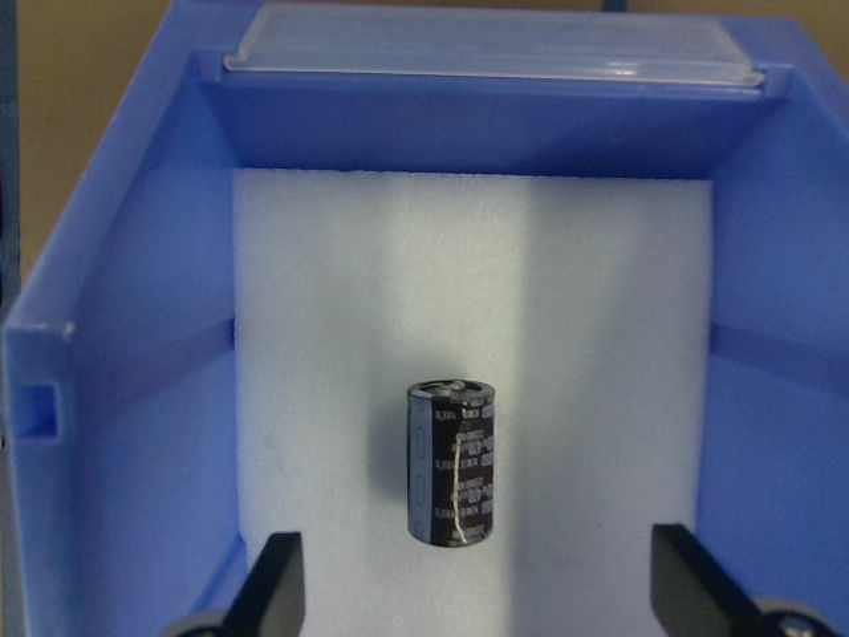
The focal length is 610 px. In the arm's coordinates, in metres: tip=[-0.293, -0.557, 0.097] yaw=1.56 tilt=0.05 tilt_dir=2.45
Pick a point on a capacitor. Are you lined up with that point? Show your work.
Capacitor: pixel (449, 412)
Spot straight below the gripper: (460, 491)
Error right in the image ≈ -0.004 m
Error up in the image ≈ 0.027 m
Image right, in the arm's axes = (cos(yaw), sin(yaw)) = (cos(1.56), sin(1.56)) = (0.011, 1.000)
Image up, in the arm's axes = (-sin(yaw), cos(yaw)) = (-1.000, 0.011)
Move = error right × image right + error up × image up = -0.004 × (0.011, 1.000) + 0.027 × (-1.000, 0.011) = (-0.027, -0.004) m
Goal = tip + move = (-0.293, -0.557) + (-0.027, -0.004) = (-0.320, -0.561) m
Distance to move = √((-0.027)² + (-0.004)²) = 0.027 m
Lined up (within 0.02 m)? 0.027 ≥ 0.02, so no
